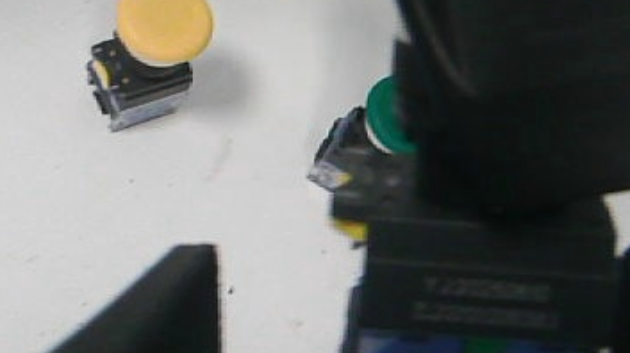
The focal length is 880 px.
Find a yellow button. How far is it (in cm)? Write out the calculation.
Pixel: (165, 24)
Edge pixels: (118, 21), (213, 21)
Apparent size = 213 - 118 = 95 px
Real size: about 3.7 cm
Distance from the camera = focal length * real size / apparent size = 880 * 3.7 / 95 = 34.3 cm
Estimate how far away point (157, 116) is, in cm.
41.3
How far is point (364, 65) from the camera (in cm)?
48.5
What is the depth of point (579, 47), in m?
0.092
